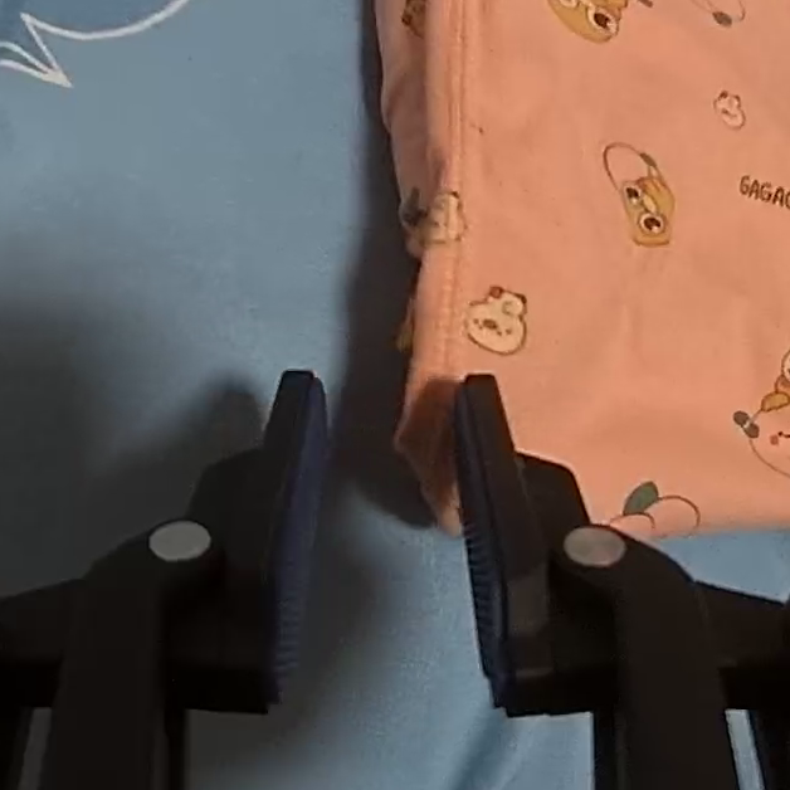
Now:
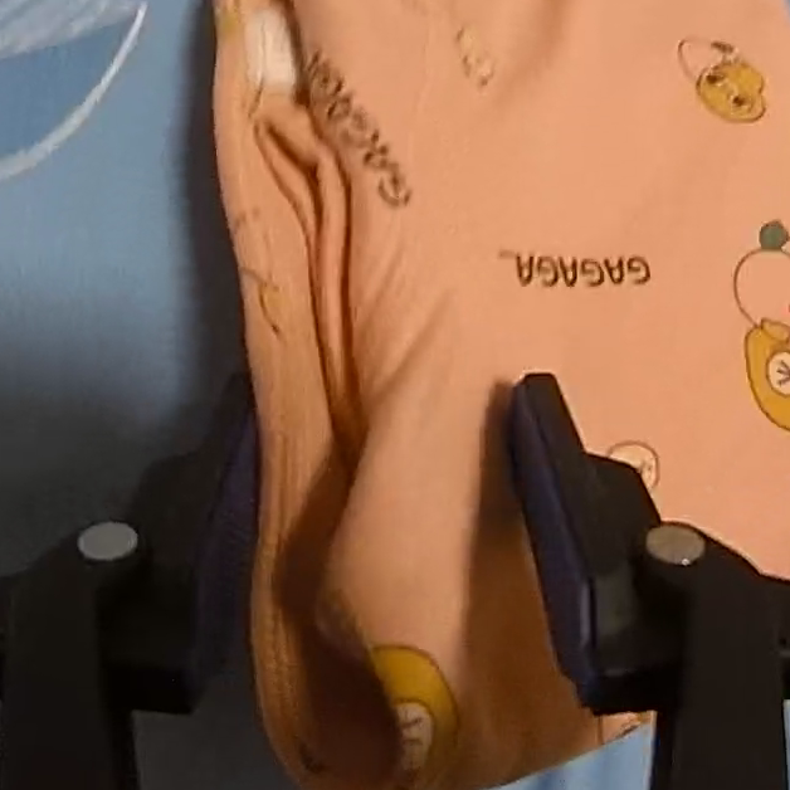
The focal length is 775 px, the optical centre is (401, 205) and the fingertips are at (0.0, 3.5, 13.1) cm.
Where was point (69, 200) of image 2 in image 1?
[166, 70]
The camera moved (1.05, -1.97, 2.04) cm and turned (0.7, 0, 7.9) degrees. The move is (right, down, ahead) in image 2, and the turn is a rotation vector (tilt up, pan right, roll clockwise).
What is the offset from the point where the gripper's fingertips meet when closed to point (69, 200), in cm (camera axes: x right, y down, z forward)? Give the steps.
In image 1: (166, 70)
Lens distortion: large, but it mostly cancels out here
Corrected for the turn = (166, 70) rotated by (-0.7, 0, -7.9) degrees = (151, 113)
Shift in y = 113 - 200 = -87 px
Pixels from centre = 113 - 205 = -92 px
Depth = (focal length × move down - pixels from centre × move ahead) / shift = (775 × (-1.97) - (-92) × 2.04) / (-87) = (-1526.75 - (-187.68)) / (-87) = -1339.07 / (-87) = 15.4 cm
Right of the camera ≈ -7.0 cm
Down from the camera ≈ -0.1 cm
Offset = (right, down, depth) - fingertips = (-7.0, -0.1, 15.4) - (0.0, 3.5, 13.1) = (-7.0, -3.6, 2.3) cm
Between the fingers? no
